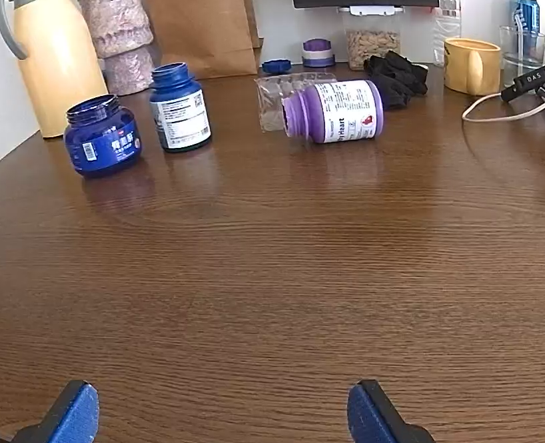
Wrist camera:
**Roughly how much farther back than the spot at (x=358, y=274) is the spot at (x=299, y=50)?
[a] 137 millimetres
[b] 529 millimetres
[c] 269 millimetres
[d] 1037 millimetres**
b

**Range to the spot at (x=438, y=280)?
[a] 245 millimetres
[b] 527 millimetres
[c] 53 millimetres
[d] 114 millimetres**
a

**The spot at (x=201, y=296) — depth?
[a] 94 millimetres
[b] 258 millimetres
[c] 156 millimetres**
b

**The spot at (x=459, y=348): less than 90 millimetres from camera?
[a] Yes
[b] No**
b

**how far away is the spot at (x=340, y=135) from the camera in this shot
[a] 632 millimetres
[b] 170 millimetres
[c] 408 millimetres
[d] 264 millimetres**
c

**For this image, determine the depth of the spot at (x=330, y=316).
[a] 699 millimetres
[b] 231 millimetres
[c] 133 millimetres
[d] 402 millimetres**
b

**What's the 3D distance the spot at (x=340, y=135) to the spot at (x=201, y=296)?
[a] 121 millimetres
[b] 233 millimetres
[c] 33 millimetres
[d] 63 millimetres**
b

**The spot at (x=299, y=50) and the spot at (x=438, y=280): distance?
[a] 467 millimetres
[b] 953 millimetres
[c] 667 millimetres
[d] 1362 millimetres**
c

